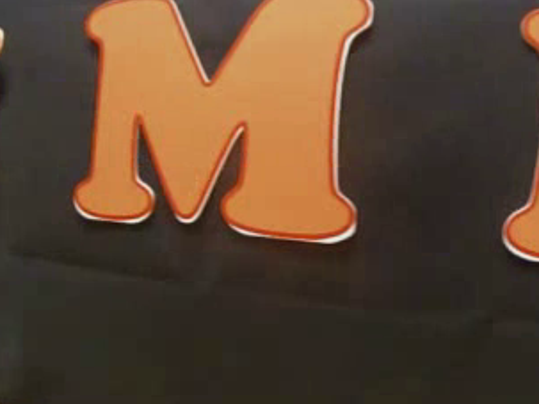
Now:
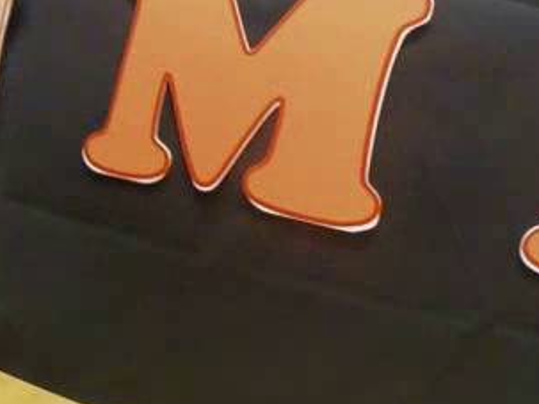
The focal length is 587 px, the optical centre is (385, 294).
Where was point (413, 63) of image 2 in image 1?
[363, 67]
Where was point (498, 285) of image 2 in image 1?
[489, 277]
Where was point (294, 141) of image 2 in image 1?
[262, 162]
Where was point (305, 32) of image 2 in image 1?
[256, 55]
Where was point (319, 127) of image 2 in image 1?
[283, 144]
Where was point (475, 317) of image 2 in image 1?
[473, 313]
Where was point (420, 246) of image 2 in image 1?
[402, 248]
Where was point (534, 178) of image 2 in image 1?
[505, 163]
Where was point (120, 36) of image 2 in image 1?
[90, 86]
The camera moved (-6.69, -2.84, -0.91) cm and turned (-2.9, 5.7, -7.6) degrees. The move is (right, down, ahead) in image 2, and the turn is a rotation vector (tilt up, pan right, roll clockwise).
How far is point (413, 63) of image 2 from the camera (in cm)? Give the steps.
Same point in image 1: (363, 67)
Lens distortion: too large to triangulate
Depth ≈ 54.3 cm
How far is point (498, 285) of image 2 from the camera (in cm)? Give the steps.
Same point in image 1: (489, 277)
Lens distortion: small
Corrected for the turn = (489, 277) rotated by (2.9, -5.7, 7.6) degrees = (433, 258)
Disparity in x = 433 − 498 = -65 px
Pixels from centre = 433 − 385 = 48 px
Depth = (focal length × move right − pixels from centre × move ahead) ÷ disparity = (587 × (-6.69) − 48 × (-0.91)) ÷ (-65) = (-3927.03 − (-43.68)) ÷ (-65) = -3883.35 ÷ (-65) = 59.7 cm
